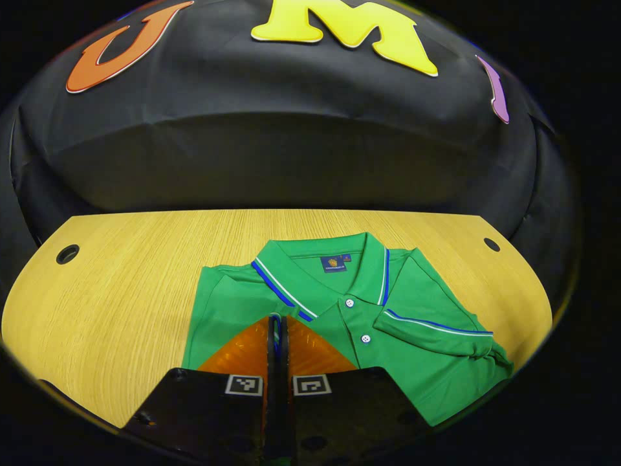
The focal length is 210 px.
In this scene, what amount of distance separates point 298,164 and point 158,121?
0.240m

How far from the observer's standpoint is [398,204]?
16.09 inches

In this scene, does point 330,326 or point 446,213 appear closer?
point 330,326

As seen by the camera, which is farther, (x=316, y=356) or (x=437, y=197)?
(x=437, y=197)

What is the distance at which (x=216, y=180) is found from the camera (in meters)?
0.296

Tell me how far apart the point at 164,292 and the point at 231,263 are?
0.087 m

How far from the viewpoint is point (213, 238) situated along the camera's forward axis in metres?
0.258

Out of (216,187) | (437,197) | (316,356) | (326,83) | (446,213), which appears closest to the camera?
(316,356)

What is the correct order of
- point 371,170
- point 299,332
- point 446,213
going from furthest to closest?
1. point 446,213
2. point 371,170
3. point 299,332

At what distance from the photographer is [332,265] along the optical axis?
0.779 ft

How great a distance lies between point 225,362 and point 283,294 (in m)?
0.117

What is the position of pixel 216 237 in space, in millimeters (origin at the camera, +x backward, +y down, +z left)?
(-261, 6, 128)

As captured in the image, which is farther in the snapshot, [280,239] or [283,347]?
[280,239]

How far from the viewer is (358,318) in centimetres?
17.4

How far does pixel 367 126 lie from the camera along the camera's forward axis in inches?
11.21

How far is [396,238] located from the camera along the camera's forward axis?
30.7 cm

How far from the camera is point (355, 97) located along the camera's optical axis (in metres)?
0.251

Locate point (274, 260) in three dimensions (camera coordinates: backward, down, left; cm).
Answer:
(-22.1, 3.4, 3.9)

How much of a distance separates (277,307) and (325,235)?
0.145 metres

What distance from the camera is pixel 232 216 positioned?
12.30 inches

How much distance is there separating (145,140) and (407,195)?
497 mm

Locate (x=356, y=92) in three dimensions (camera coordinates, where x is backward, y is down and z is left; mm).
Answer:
(-246, -244, -82)

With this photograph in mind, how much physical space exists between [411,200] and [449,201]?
14.7 cm
